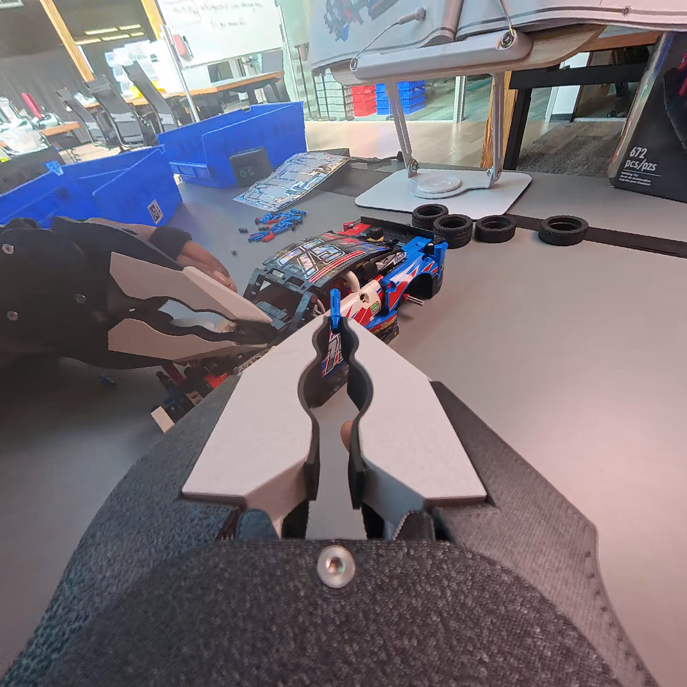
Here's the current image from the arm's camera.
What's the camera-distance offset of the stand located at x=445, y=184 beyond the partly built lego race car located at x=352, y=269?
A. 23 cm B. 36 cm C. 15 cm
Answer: A. 23 cm
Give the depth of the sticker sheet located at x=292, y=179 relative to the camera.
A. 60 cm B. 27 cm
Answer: A. 60 cm
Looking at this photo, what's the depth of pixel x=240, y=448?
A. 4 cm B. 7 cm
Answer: B. 7 cm
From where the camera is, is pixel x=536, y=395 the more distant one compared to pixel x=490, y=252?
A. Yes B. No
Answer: B. No
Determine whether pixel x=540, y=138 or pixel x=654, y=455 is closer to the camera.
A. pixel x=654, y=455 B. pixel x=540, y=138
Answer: A. pixel x=654, y=455
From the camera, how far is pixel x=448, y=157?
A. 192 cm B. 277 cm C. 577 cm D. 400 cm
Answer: B. 277 cm
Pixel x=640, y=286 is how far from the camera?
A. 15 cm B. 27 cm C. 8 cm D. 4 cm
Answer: B. 27 cm
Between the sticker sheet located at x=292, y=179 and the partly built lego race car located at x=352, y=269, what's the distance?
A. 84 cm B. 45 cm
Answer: B. 45 cm
